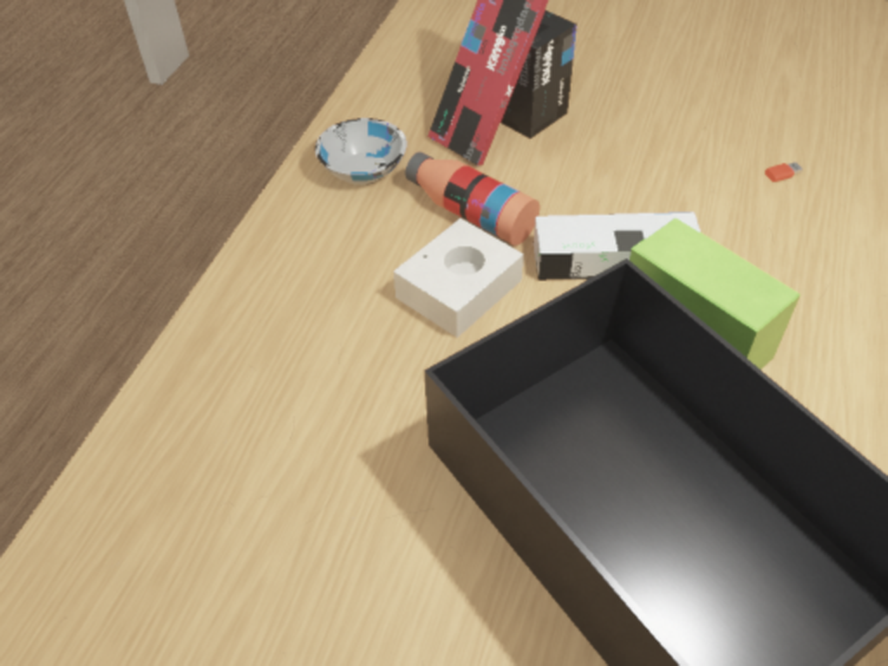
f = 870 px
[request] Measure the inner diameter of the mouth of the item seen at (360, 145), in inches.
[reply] 3.2 inches
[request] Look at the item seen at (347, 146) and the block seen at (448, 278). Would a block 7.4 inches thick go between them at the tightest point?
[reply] No
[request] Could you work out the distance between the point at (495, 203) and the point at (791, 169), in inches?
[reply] 12.0 inches
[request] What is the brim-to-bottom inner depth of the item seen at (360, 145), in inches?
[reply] 1.0 inches
